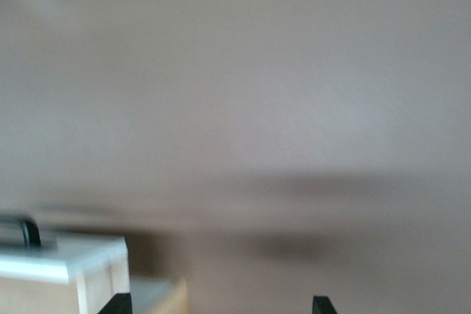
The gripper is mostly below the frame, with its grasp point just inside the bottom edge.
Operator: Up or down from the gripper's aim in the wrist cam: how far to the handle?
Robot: 0.003 meters up
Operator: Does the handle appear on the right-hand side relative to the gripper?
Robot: no
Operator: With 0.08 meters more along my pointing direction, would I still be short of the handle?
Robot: yes
